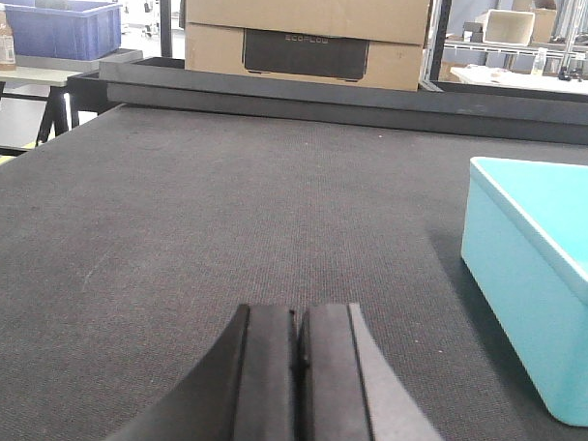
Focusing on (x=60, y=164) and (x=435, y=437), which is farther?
(x=60, y=164)

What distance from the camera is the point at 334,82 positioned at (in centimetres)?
92.5

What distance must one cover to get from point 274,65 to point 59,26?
0.852 metres

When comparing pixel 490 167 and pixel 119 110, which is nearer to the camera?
pixel 490 167

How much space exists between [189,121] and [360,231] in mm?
479

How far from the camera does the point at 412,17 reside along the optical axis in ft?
2.901

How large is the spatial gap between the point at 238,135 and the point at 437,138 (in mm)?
375

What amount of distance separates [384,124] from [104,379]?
756 mm

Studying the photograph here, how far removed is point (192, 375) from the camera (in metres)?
0.085

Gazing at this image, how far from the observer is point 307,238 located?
0.491m

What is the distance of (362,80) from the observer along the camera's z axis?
36.45 inches

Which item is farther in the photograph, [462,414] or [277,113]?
[277,113]

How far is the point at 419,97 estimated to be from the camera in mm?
909

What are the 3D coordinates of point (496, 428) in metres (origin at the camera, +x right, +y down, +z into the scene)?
(0.120, 0.123, 0.293)

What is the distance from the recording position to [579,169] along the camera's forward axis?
45.5cm

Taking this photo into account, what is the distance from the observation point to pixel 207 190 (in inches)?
23.08

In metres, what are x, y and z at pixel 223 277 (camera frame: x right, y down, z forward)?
(-0.060, 0.048, 0.411)
